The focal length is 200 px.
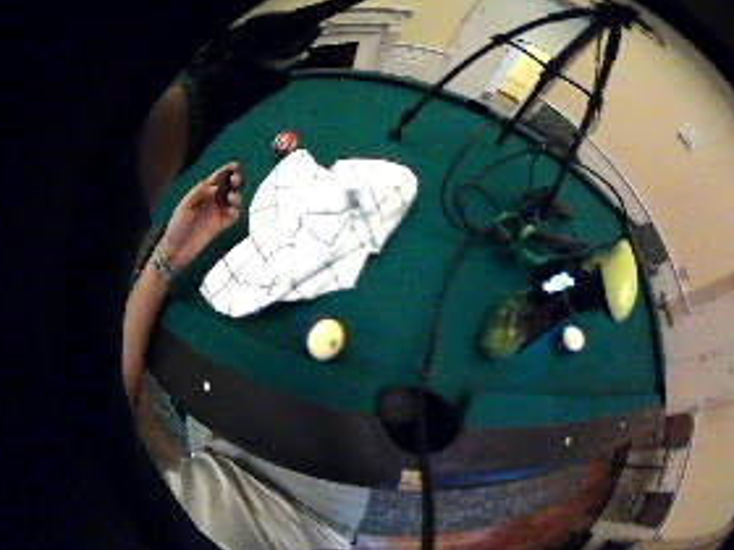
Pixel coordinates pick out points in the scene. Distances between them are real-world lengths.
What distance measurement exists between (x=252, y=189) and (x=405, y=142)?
0.399 meters

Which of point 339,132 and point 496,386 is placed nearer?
point 496,386

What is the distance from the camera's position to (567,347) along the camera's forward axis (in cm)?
22.8

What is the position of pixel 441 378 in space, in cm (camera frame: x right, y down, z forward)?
(10.6, 15.4, 25.5)

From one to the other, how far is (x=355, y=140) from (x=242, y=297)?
0.463 metres

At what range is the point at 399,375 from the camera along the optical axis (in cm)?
26.2

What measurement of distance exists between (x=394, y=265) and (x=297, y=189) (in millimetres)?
239

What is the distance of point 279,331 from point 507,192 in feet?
2.005

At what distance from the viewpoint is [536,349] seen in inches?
10.41

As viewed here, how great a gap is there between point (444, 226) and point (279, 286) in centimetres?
31.1

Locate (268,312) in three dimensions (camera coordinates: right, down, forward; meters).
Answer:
(-0.155, 0.055, 0.296)

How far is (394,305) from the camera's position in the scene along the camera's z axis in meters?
0.303

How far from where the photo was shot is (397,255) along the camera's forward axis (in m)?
0.339

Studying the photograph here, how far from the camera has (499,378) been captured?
0.249 meters

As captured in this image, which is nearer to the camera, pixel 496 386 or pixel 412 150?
pixel 496 386

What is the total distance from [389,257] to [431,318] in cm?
12.2

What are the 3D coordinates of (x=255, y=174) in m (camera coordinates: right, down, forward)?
(-0.270, -0.239, 0.416)

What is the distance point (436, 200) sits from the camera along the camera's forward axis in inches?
15.73

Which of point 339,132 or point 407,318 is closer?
point 407,318

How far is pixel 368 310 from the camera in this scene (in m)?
0.300

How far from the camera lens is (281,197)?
0.359 m
